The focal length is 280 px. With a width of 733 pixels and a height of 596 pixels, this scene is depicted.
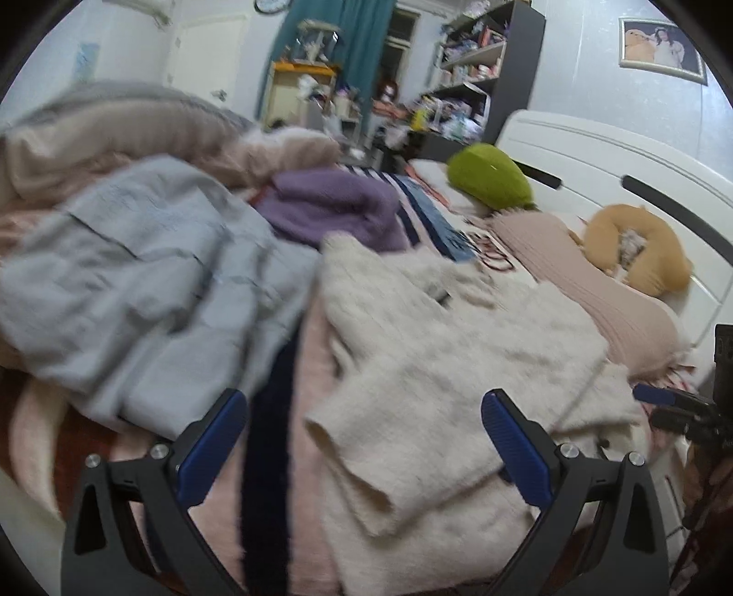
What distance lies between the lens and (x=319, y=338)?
0.286 m

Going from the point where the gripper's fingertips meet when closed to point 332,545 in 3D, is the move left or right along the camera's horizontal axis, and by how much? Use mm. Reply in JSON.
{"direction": "left", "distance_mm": 21}

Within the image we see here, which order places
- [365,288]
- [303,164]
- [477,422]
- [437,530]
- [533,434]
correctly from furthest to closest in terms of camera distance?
[303,164] > [365,288] > [477,422] > [437,530] > [533,434]

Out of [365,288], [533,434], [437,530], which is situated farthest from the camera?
[365,288]

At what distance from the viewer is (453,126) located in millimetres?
1378

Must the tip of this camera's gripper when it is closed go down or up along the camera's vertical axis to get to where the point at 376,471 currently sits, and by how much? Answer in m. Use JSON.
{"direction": "down", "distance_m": 0.051}

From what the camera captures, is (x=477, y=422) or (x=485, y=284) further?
(x=485, y=284)

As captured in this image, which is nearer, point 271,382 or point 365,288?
point 271,382

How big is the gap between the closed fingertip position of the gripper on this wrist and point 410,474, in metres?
0.061

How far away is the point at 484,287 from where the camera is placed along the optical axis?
0.453m

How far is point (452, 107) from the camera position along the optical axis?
1.828 m

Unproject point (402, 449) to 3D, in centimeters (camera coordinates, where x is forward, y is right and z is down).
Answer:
(14.8, 2.1, 8.1)

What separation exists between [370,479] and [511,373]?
0.171 m

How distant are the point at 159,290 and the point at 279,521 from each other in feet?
0.621

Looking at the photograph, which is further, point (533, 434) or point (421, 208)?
point (421, 208)

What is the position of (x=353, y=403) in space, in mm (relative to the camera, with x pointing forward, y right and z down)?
(157, -7, 55)

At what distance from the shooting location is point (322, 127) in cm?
161.2

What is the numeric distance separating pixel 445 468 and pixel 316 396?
122mm

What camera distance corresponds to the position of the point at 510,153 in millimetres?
1244

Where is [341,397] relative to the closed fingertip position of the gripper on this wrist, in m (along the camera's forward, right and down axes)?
(0.029, -0.014, 0.017)

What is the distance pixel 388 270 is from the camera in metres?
0.302

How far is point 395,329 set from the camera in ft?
0.740

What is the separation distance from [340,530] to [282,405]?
110 millimetres

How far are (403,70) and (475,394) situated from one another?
11.294 ft

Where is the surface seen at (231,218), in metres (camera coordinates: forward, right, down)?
(0.357, -0.194, -0.131)

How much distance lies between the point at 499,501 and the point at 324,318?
25.4 cm

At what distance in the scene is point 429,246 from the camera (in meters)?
0.612
